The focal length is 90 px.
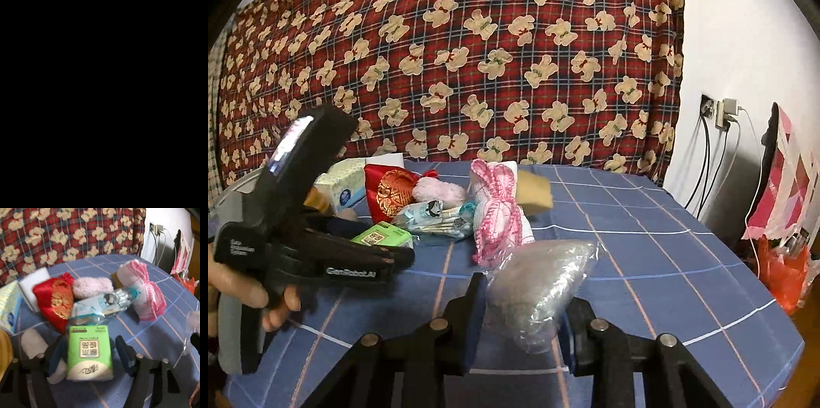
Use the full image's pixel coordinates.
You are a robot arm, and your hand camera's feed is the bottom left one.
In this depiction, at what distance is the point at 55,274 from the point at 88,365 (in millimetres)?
295

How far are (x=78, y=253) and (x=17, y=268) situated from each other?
0.897 ft

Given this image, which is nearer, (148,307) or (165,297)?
(148,307)

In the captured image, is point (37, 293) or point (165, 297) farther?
point (165, 297)

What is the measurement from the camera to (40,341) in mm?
95

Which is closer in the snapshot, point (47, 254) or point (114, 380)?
point (114, 380)

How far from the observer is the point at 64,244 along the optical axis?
30.8 cm

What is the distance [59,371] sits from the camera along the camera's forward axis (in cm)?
7.8

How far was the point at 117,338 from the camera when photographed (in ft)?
0.363

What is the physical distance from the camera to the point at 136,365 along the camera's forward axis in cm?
6.7

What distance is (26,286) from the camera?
10.2 cm

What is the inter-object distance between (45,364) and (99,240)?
0.491 meters

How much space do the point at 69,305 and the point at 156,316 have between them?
0.443 feet

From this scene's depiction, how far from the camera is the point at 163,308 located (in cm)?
13.3

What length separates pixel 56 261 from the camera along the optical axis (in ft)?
1.118

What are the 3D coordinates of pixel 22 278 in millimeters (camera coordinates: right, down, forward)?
(-299, -123, 263)

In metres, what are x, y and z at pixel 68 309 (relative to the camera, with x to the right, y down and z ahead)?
(-0.045, 0.001, 0.130)
